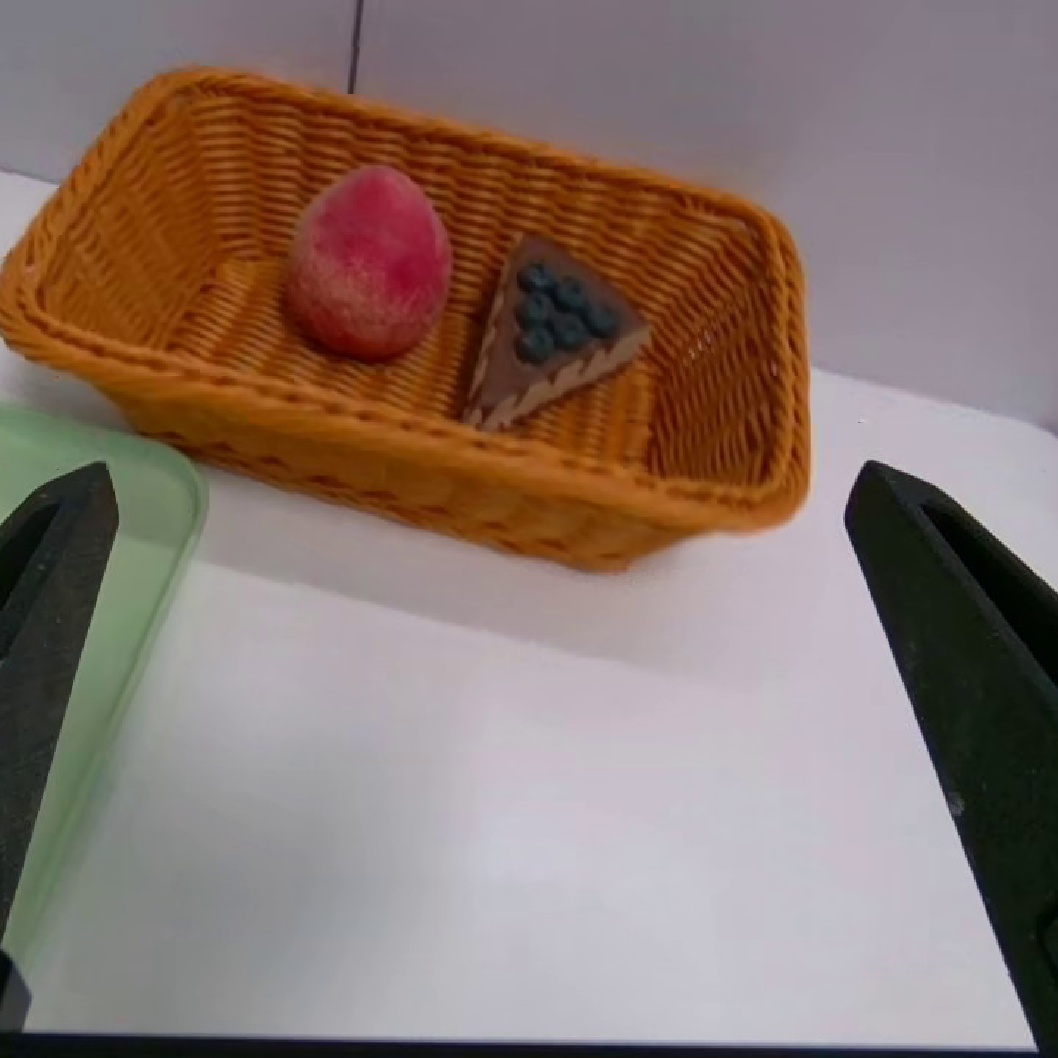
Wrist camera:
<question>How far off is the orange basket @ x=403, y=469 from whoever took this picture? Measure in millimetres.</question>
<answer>I'd say 357 millimetres.</answer>
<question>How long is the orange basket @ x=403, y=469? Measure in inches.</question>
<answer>Around 11.8 inches long.</answer>
